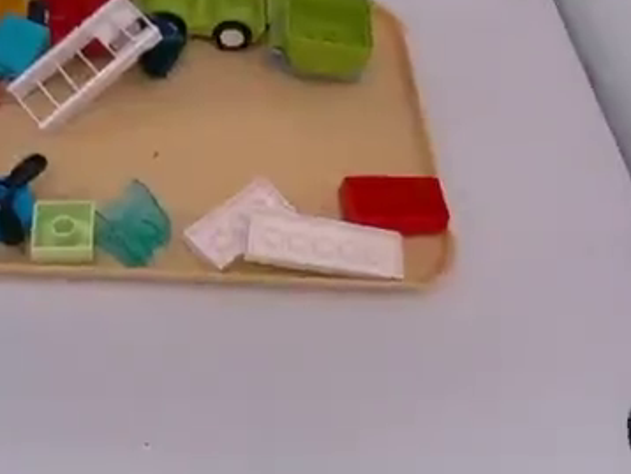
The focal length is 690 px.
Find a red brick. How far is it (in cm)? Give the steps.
Pixel: (393, 203)
Edges: (341, 206), (446, 206)
Span in pixels = 446 - 341 = 105 px
Physical span ≈ 6.8 cm
Distance = focal length · physical span / span in pixels = 690 · 6.8 / 105 = 44.7 cm
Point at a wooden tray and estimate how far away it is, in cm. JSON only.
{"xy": [305, 138], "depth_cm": 48.3}
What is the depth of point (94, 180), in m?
0.43
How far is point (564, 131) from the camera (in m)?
0.55
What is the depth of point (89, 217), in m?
0.39
